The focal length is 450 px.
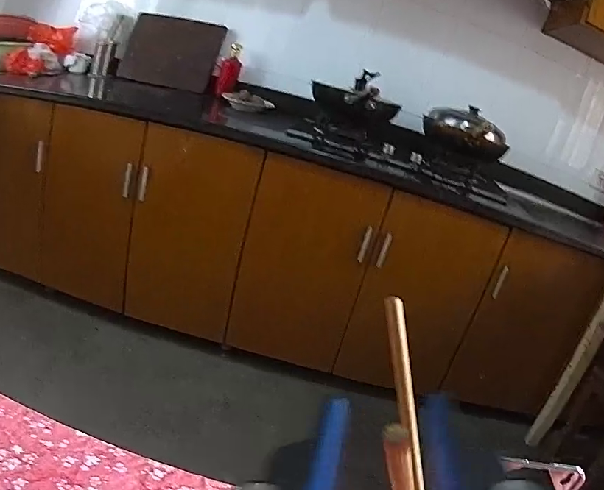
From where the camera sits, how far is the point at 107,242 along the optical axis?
1.411m

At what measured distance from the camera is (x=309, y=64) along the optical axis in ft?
5.563

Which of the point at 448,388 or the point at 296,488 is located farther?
the point at 448,388

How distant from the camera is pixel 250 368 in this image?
1519mm

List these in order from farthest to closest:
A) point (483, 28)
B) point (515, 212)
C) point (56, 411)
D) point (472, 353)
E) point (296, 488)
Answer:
point (483, 28) > point (472, 353) > point (515, 212) > point (56, 411) > point (296, 488)

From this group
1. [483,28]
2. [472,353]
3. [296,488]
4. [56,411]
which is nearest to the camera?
[296,488]

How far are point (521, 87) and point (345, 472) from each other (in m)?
1.564

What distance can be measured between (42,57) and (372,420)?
1.921m

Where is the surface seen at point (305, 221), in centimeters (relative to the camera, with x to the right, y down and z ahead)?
(0.9, -6.7, 131.4)

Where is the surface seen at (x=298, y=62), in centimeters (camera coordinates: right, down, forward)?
(-3.5, -71.8, 170.0)

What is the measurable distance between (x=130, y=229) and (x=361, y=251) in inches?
28.76

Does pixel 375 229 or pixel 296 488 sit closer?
pixel 296 488

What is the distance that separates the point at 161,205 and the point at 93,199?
25.1 centimetres

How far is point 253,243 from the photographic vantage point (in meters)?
1.355

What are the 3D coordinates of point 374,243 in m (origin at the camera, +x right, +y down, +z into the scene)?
(0.210, -0.006, 1.313)

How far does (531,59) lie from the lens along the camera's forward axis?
5.139 feet

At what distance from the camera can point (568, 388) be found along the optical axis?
1287 mm

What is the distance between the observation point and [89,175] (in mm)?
1339

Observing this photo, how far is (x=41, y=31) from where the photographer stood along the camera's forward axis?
62.14 inches

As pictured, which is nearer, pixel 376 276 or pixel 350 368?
pixel 376 276

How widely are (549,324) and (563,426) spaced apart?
353 millimetres

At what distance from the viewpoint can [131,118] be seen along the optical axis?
126.6 cm

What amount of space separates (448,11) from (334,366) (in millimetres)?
1413
